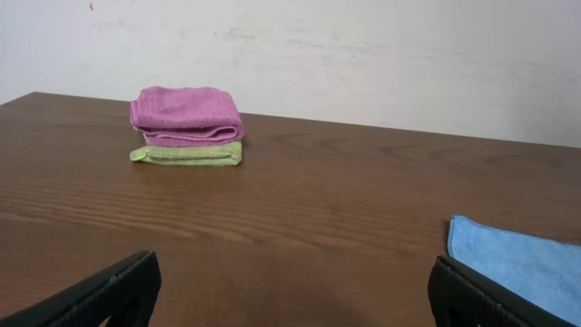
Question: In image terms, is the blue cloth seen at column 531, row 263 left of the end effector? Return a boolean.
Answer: false

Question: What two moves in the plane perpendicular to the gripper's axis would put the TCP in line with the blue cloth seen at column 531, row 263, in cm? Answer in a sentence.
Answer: It's 27.4 centimeters to the right and 17.7 centimeters down.

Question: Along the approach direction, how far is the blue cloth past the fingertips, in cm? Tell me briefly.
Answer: 18.0 centimeters.

